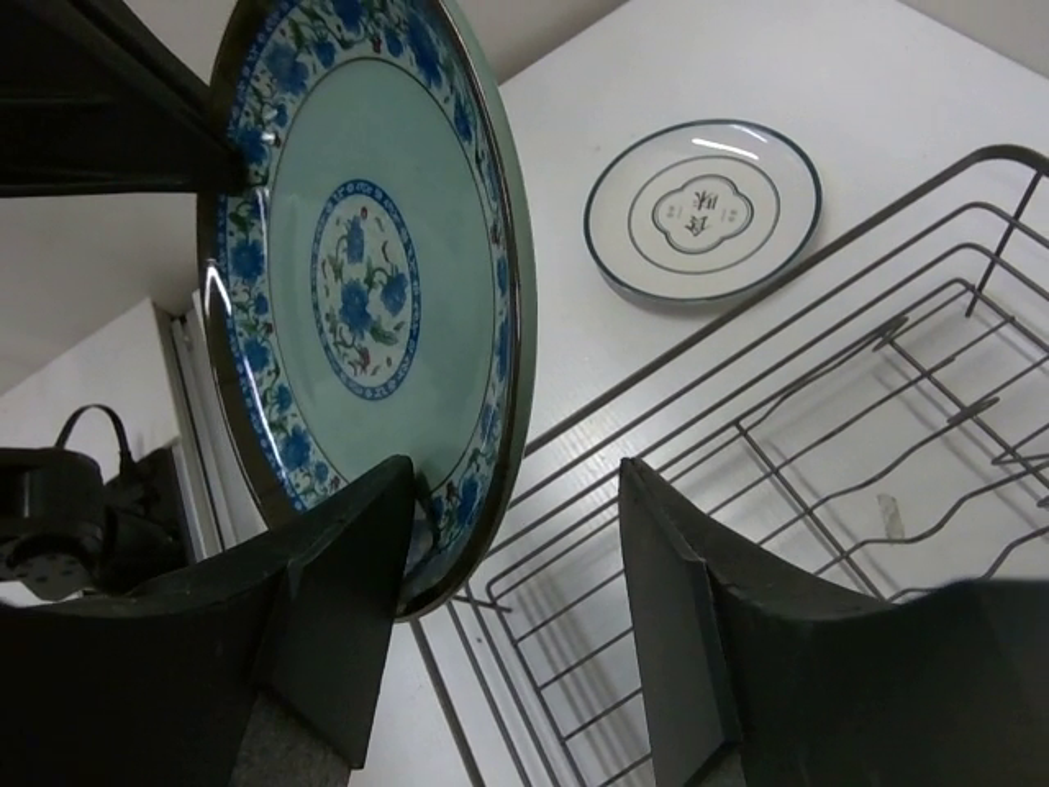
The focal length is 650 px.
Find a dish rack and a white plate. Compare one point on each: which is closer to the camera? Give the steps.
Dish rack: pixel (854, 418), depth: about 40.6 cm
White plate: pixel (705, 205), depth: about 51.4 cm
Comparison: 40.6 < 51.4
Answer: dish rack
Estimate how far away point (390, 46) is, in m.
0.129
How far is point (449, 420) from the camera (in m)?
0.133
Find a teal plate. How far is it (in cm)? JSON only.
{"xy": [369, 269], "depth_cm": 15.2}
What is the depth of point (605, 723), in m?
0.375
